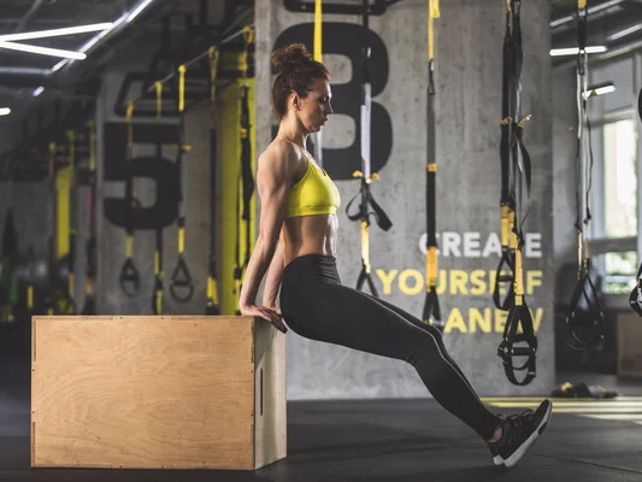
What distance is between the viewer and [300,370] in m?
7.51

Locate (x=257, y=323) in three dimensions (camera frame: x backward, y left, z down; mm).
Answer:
(-4171, 223, 288)

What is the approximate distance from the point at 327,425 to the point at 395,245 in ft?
6.96

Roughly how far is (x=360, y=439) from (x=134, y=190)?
32.6 ft

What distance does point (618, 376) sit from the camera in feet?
33.2

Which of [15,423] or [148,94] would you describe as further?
[148,94]

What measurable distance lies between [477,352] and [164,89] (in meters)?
7.28

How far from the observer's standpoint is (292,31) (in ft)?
24.9

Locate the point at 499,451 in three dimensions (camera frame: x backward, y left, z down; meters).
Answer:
(-3.96, -0.59, 0.70)

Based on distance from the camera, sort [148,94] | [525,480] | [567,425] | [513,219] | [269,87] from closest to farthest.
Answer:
[525,480] → [513,219] → [567,425] → [269,87] → [148,94]

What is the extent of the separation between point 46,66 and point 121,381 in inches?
409

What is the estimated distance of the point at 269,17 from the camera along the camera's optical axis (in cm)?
758

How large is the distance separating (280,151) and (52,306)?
40.5 ft

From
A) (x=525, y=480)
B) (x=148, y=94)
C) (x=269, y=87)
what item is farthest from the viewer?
(x=148, y=94)

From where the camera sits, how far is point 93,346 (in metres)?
4.28

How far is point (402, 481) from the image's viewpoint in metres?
3.83

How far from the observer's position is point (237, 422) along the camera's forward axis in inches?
163

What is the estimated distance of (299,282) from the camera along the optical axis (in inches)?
155

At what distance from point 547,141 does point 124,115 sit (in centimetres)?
755

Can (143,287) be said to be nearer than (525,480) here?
No

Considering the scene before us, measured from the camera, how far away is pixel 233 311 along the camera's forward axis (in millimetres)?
14578

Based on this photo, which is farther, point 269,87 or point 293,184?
point 269,87

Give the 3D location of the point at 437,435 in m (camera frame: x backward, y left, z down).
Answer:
(-5.29, -0.52, 0.86)
